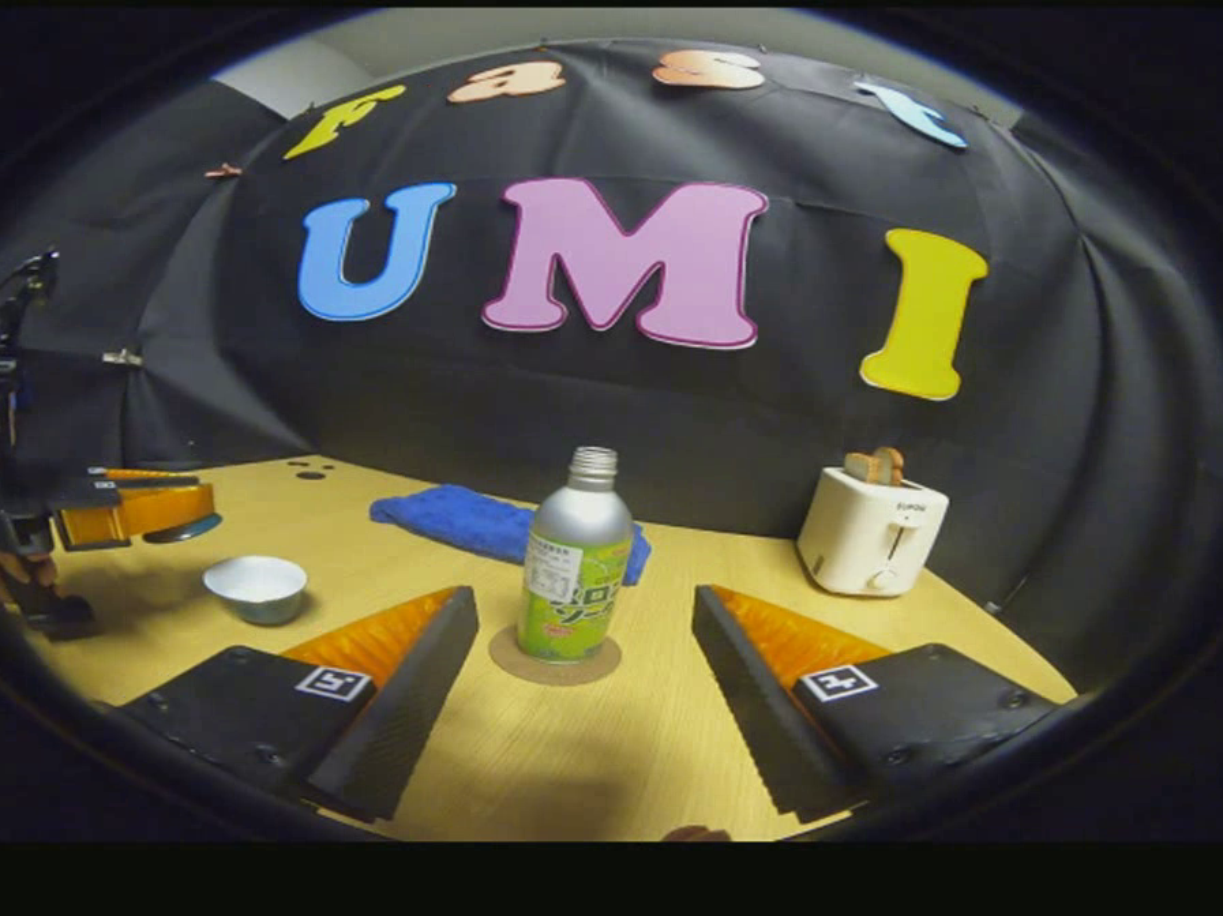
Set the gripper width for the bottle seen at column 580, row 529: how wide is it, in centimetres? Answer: 6.0 cm
